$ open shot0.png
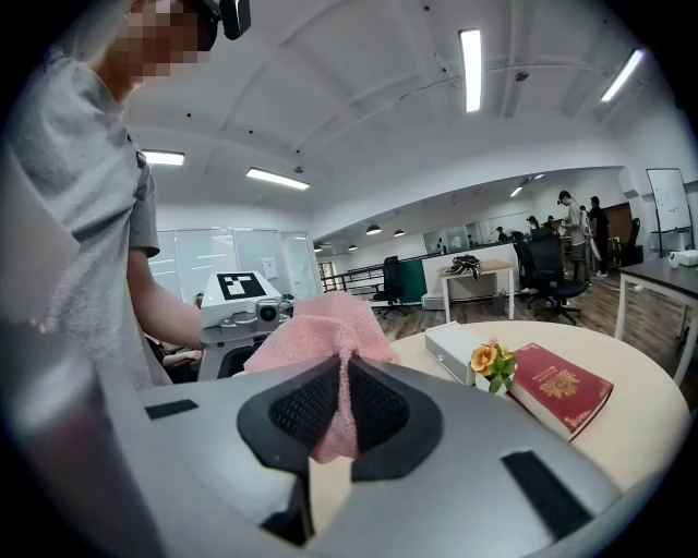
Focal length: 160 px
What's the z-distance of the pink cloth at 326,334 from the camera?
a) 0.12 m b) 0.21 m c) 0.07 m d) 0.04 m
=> a) 0.12 m
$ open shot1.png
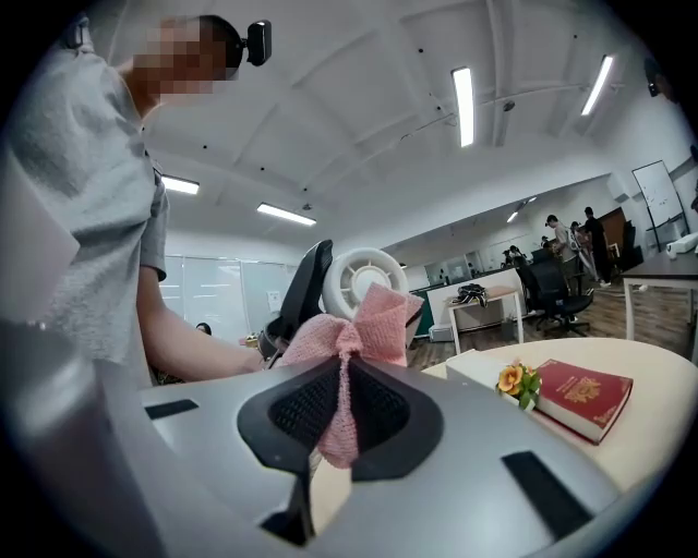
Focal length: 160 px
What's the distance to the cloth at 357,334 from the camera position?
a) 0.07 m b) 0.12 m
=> b) 0.12 m
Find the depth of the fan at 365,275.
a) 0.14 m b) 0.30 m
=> a) 0.14 m
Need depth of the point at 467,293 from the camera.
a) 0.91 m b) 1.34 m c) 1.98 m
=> c) 1.98 m
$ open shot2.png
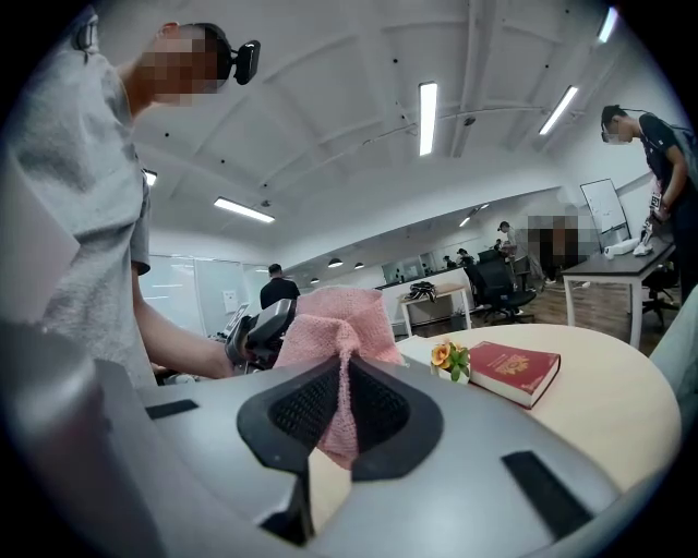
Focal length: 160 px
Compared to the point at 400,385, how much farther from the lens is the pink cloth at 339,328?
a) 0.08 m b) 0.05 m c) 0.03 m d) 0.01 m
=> b) 0.05 m
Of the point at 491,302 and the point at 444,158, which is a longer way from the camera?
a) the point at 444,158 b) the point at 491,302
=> a) the point at 444,158
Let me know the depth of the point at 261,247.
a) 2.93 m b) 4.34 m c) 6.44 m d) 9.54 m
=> b) 4.34 m
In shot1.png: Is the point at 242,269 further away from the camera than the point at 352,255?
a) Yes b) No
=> a) Yes
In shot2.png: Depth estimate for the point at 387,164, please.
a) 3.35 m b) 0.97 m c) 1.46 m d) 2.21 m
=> a) 3.35 m
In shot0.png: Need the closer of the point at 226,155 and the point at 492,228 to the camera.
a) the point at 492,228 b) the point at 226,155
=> b) the point at 226,155
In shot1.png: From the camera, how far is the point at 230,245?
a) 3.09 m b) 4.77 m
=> a) 3.09 m
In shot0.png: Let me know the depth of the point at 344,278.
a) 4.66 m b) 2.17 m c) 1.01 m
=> a) 4.66 m
